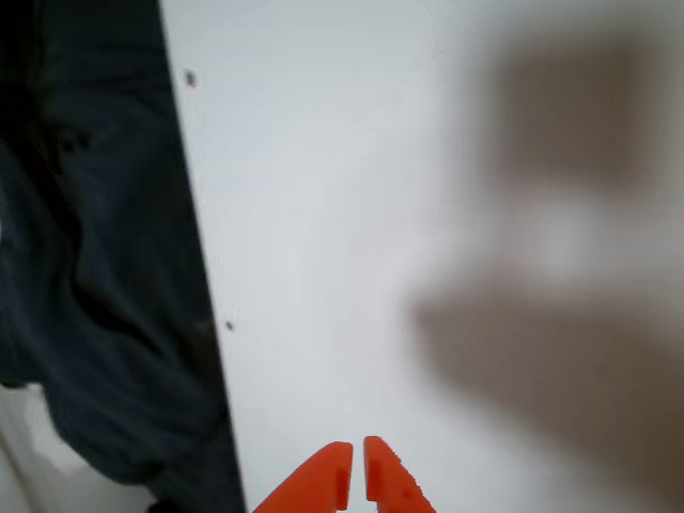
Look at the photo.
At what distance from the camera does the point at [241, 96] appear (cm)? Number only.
15.4
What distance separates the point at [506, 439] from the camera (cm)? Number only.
12.7
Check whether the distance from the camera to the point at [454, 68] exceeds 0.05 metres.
yes
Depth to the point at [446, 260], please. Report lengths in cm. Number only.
11.9
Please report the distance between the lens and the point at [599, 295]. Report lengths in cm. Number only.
9.6
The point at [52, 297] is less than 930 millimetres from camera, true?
yes
